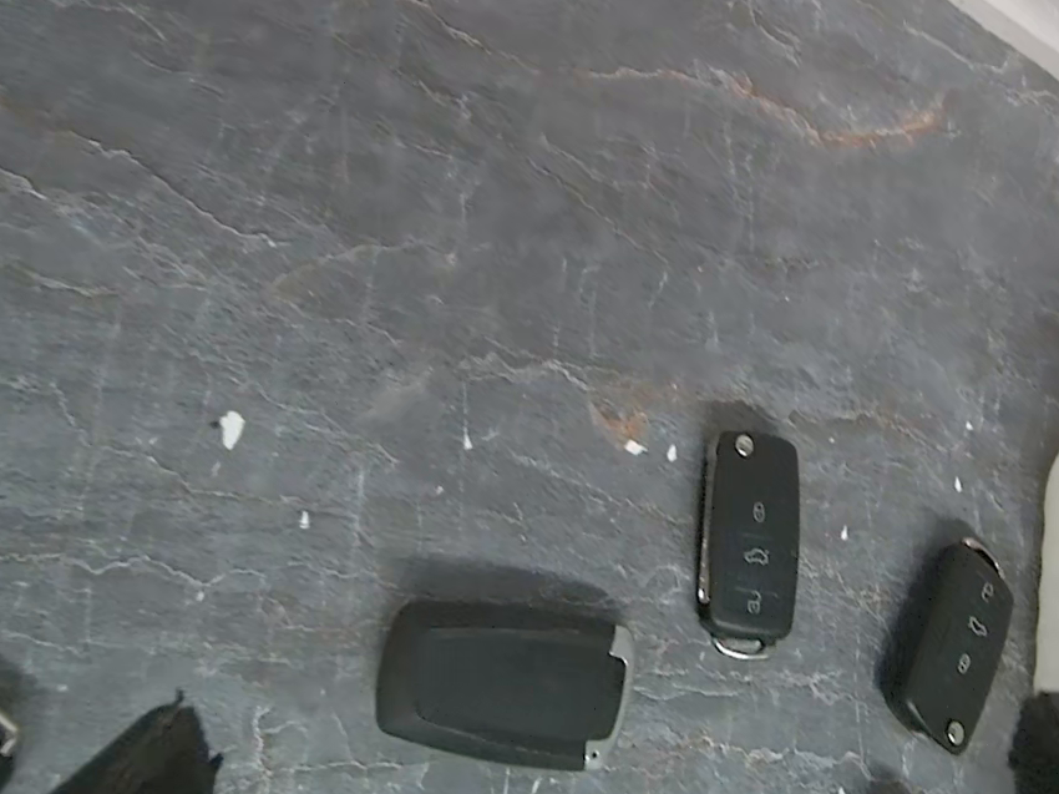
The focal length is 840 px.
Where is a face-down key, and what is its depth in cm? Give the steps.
Pixel: (505, 683)
Edge pixels: (379, 664), (623, 698)
Size in the image = √((623 − 379)² + (698 − 664)²) = 246 px
True size ≈ 7.3 cm
Distance from the camera = focal length × true size ÷ size in the image = 840 × 7.3 ÷ 246 = 24.9 cm
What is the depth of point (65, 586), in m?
0.229
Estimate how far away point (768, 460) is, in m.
0.293
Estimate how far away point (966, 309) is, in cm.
36.2
